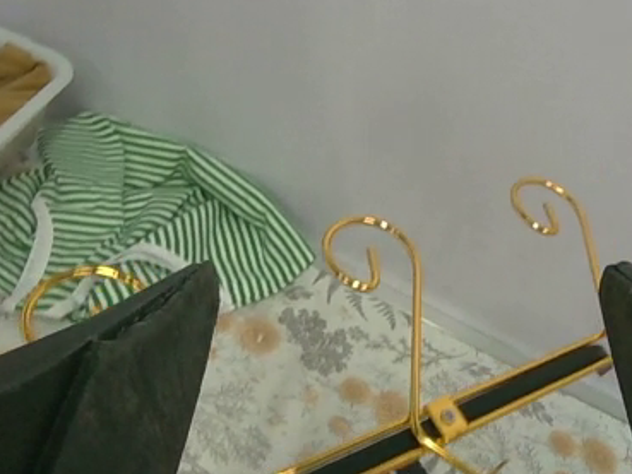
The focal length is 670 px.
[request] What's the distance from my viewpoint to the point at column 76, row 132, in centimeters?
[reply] 75.1 centimeters.
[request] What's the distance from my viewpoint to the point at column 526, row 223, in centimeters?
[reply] 62.0 centimeters.
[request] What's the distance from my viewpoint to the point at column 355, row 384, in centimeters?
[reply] 65.2 centimeters.
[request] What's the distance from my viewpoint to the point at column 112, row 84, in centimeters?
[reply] 74.1 centimeters.
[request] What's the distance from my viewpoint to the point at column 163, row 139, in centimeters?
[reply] 74.8 centimeters.
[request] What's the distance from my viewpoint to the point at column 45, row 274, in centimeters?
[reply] 64.3 centimeters.
